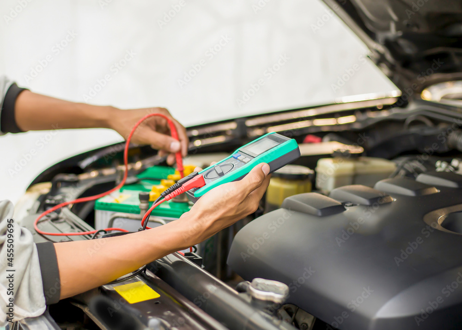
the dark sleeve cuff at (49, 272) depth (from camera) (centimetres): 80.1
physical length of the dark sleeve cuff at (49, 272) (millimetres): 95
